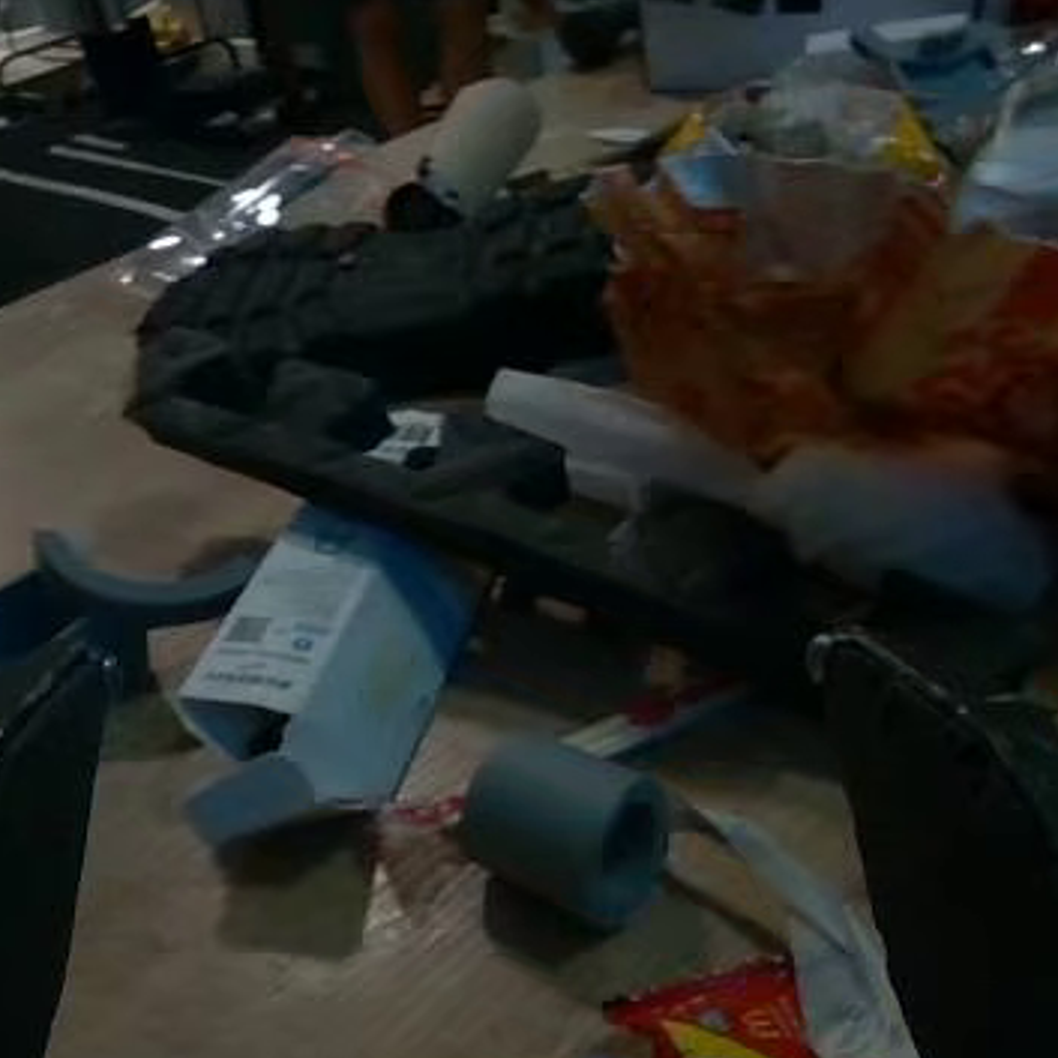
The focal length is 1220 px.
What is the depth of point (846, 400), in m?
0.28
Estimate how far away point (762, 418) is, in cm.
28.0
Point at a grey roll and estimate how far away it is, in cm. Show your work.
Pixel: (564, 822)
Opposite edges: (474, 778), (659, 870)
Apparent size = √((659 - 474)² + (870 - 778)²) = 207 px
Real size ≈ 3.9 cm
Depth = focal length · real size / apparent size = 1220 · 3.9 / 207 = 23.0 cm
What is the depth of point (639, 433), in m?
0.30
